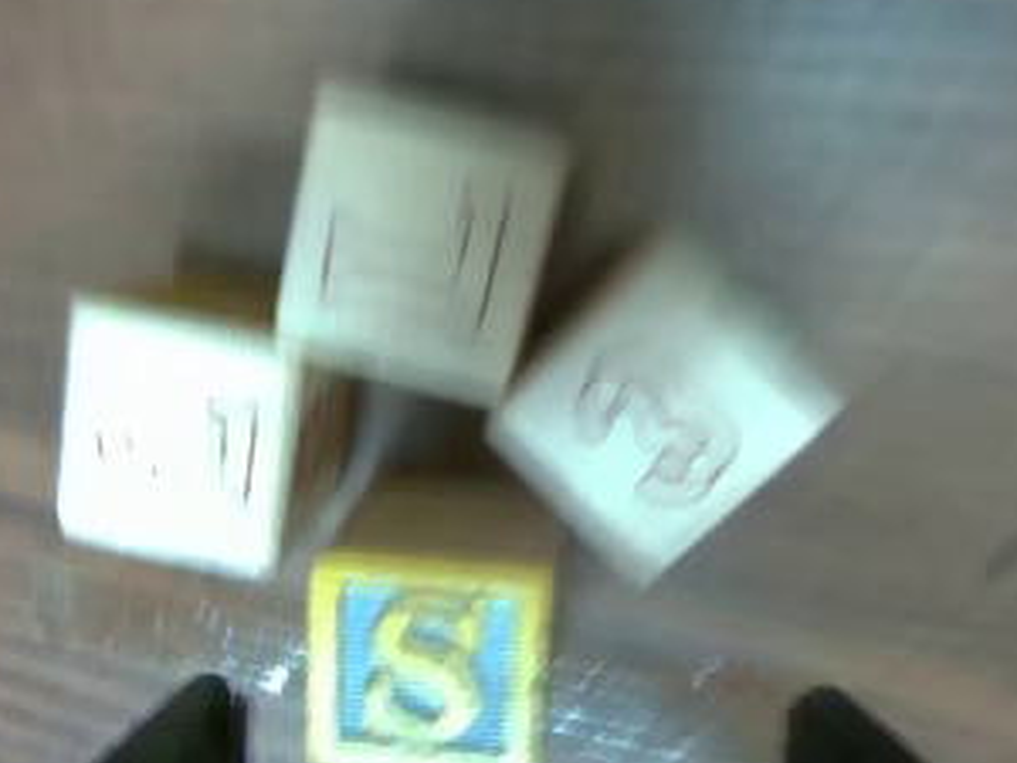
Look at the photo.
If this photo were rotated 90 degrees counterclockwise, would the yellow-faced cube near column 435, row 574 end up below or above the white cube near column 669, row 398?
below
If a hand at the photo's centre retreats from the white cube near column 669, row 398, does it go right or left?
left
